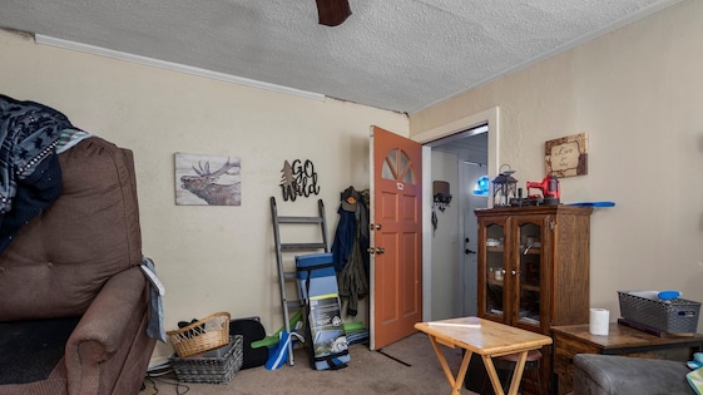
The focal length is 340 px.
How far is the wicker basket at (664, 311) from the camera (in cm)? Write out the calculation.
Endpoints: (619, 310), (700, 310)
True size ≈ 35.6 cm
Size in pixels = 700 - 619 = 81 px
Distance = focal length * true size / size in pixels = 340 * 35.6 / 81 = 149.4 cm
